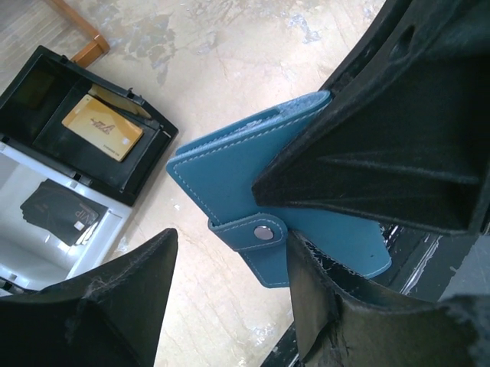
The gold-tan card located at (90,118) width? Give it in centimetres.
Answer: around 5.3 centimetres
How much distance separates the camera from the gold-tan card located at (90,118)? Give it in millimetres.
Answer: around 409 millimetres
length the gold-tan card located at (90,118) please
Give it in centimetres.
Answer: around 9.8 centimetres
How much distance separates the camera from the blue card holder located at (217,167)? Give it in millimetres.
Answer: around 128 millimetres
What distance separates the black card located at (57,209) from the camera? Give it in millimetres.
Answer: around 389 millimetres
